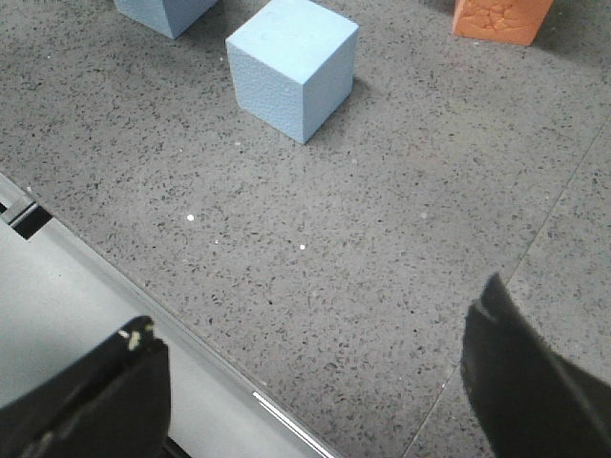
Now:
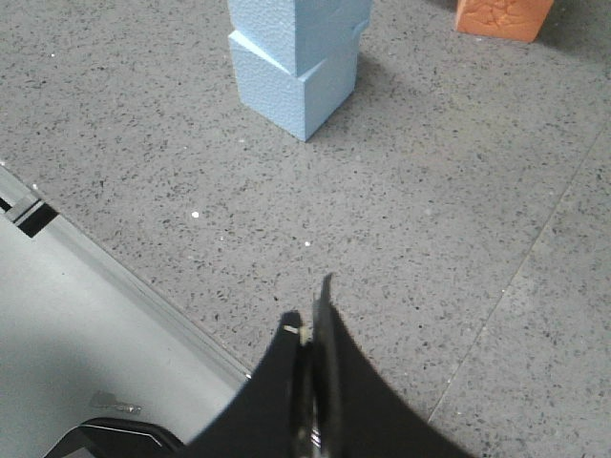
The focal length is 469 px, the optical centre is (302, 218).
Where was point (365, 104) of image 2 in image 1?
[361, 107]
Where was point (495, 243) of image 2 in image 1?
[490, 247]
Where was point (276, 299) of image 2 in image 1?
[270, 302]
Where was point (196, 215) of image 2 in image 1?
[191, 218]
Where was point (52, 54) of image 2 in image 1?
[49, 56]
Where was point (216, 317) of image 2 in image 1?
[210, 321]
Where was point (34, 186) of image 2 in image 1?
[29, 188]
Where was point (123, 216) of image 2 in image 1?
[118, 218]
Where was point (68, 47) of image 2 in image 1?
[64, 49]
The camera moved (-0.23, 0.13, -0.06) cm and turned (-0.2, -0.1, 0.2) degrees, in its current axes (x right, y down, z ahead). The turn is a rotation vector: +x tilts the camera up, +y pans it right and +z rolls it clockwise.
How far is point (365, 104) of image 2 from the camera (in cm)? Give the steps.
Match in image 1: (361, 107)
Lens distortion: small
Without the rotation = (361, 107) rotated by (0.2, 0.1, -0.2) degrees = (361, 105)
Parallax in x = 361 - 365 = -4 px, too small to triangulate
Estimated depth: about 33.8 cm
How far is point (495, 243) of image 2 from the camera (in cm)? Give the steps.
Match in image 1: (490, 247)
Lens distortion: small
Without the rotation = (490, 247) rotated by (0.2, 0.1, -0.2) degrees = (491, 245)
Parallax in x = 491 - 495 = -4 px, too small to triangulate
Estimated depth: about 28.8 cm
